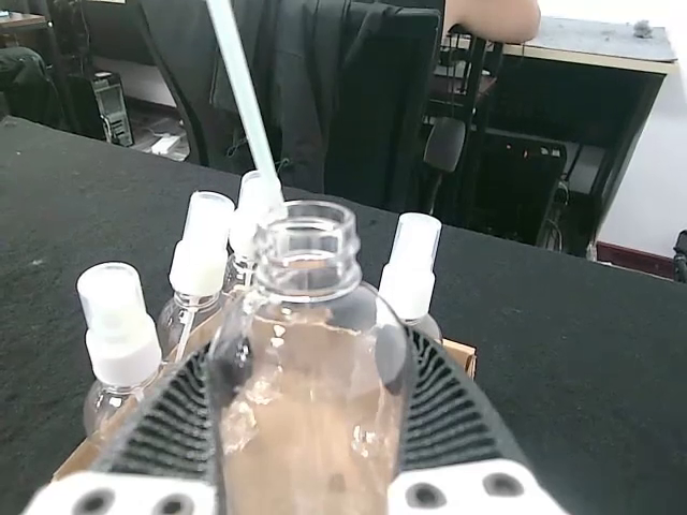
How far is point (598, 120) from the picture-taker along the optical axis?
1657 millimetres

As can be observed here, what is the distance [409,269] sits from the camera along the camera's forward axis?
0.193m

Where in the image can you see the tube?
[243,102]

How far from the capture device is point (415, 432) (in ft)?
0.298

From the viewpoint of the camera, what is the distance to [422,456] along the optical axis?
84 mm

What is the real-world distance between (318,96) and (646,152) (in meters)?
1.461

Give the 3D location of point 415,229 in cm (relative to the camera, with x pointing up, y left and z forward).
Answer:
(0.9, -3.0, 19.1)

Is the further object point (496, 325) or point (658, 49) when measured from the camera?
point (658, 49)

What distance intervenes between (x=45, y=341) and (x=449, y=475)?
326mm

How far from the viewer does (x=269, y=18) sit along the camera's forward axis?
593mm

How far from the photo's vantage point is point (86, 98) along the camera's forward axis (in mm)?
1729

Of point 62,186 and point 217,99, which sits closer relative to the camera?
point 62,186

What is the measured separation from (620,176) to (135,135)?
72.12 inches

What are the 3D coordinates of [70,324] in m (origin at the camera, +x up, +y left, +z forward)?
(-0.051, 0.185, 0.338)

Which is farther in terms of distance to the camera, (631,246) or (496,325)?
(631,246)

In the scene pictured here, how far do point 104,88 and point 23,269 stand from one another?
65.12 inches

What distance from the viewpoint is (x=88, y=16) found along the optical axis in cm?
179.0

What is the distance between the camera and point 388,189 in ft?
2.438
